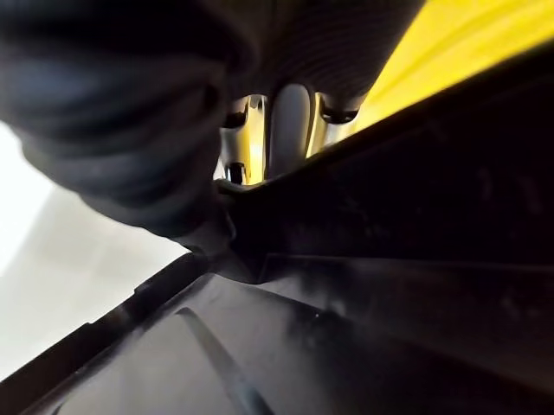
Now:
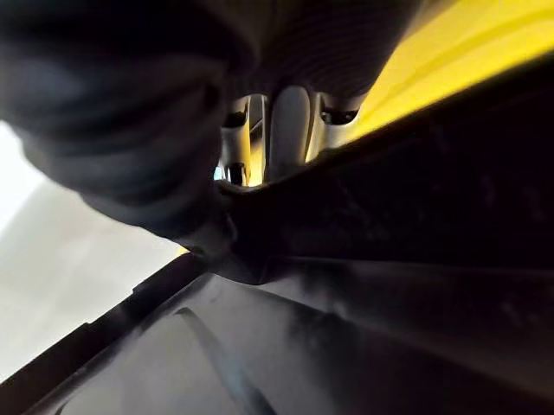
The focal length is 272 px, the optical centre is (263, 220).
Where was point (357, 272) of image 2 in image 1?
on the gripper
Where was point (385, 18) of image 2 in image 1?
on the gripper
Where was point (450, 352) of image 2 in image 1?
on the gripper
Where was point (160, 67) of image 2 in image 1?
on the gripper
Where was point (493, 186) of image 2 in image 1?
on the gripper
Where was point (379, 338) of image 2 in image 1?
on the gripper
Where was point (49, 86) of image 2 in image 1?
on the gripper
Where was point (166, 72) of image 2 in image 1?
on the gripper
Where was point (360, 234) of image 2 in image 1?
on the gripper
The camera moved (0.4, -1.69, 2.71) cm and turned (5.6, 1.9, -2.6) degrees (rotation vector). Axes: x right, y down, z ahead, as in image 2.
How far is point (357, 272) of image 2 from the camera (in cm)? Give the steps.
In image 1: it moves with the camera, so can't triangulate
Depth ≈ 7.6 cm
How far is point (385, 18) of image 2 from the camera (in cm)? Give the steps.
In image 1: it moves with the camera, so can't triangulate
Depth ≈ 6.2 cm
